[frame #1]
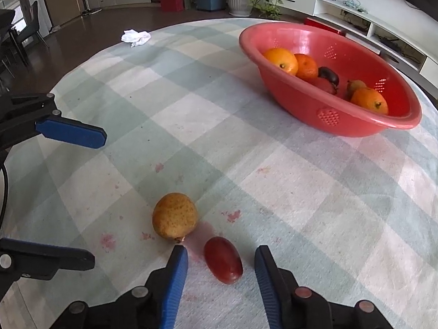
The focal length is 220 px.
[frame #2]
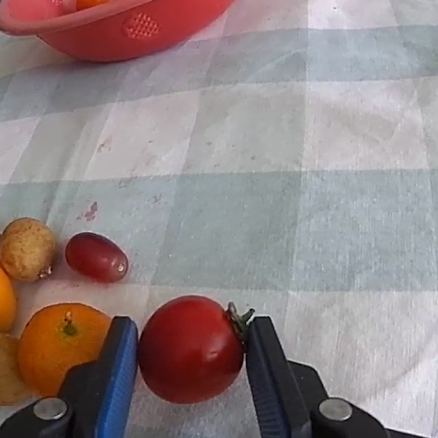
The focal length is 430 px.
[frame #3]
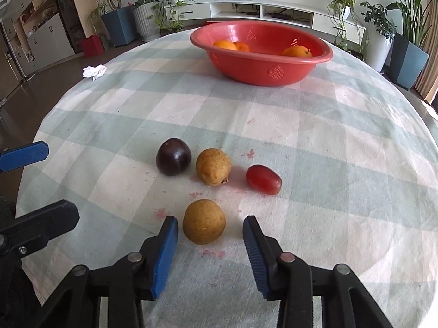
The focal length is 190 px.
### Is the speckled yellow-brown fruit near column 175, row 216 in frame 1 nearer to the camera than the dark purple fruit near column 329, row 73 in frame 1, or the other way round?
Should be the speckled yellow-brown fruit.

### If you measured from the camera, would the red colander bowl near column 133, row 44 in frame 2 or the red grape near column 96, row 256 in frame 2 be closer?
It looks like the red grape is nearer.

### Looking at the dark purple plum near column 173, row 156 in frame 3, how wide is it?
About 3 centimetres across.

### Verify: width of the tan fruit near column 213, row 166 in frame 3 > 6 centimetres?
nope

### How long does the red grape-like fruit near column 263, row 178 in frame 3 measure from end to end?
Approximately 3 centimetres.

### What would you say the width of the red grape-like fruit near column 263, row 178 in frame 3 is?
About 2 centimetres, judging by the image.

